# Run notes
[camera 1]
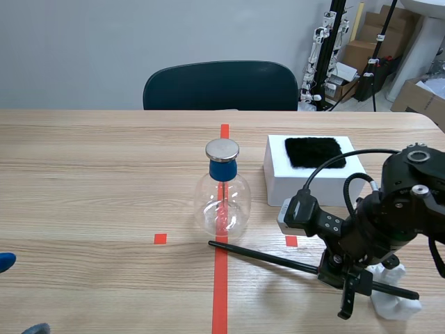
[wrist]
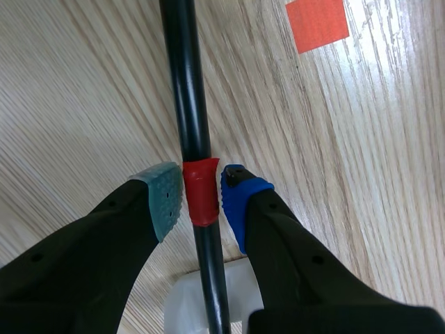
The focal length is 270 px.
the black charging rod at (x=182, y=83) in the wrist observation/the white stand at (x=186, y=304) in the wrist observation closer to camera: the black charging rod
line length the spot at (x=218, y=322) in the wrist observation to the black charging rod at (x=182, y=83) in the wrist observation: 118 mm
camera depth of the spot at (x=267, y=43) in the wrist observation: 112 mm
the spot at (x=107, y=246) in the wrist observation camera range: 74 mm
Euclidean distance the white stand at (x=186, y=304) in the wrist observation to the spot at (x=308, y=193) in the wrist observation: 96 mm
